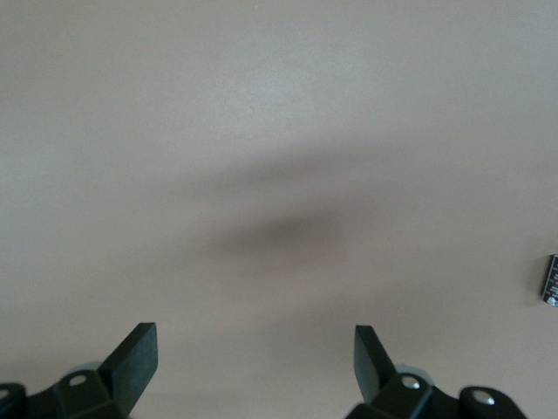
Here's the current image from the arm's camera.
1. Which has the larger distance to the camera, the point at (495, 359) or the point at (336, 92)?
The point at (495, 359).
2. Which has the larger distance to the camera, the point at (506, 23) or the point at (113, 265)?
The point at (113, 265).
3. What's the camera depth reading for the point at (88, 238)?
419mm.
4. More than 700mm between the camera and the point at (58, 350)?
No.
5. What distance is there between the point at (88, 238) and the point at (113, 265)?
46mm.
